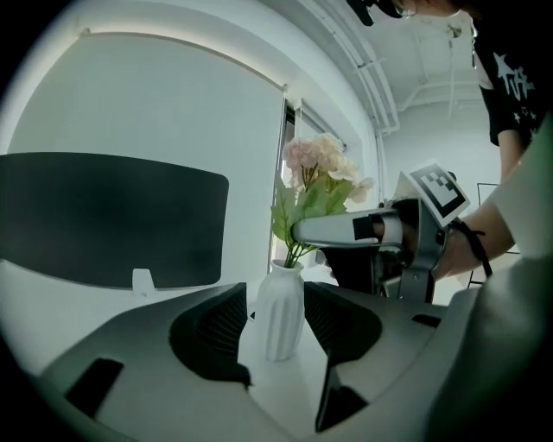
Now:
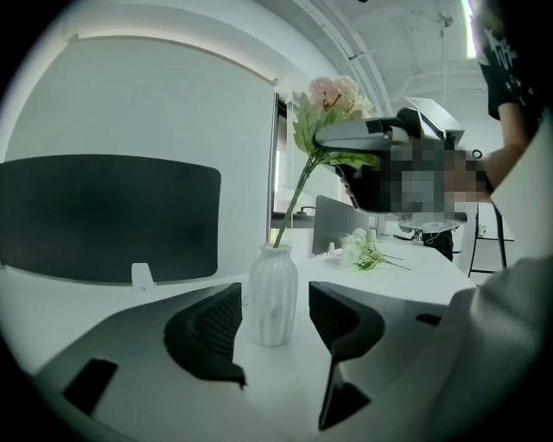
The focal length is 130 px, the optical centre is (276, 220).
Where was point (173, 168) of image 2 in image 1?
[180, 174]
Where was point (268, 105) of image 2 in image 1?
[276, 111]
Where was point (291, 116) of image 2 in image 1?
[299, 122]
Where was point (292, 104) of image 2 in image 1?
[300, 110]
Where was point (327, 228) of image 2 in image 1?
hidden
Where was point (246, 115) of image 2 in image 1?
[255, 121]
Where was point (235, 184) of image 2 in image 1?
[241, 190]
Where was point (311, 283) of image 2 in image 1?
on the gripper
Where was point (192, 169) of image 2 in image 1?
[199, 176]
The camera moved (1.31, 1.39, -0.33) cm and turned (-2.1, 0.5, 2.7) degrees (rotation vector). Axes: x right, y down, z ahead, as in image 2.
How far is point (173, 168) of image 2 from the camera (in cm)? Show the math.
In image 1: (180, 174)
Lens distortion: too large to triangulate
Depth ≈ 19.8 cm
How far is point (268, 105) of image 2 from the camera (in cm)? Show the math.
In image 1: (276, 111)
Lens distortion: too large to triangulate
Depth ≈ 54.3 cm
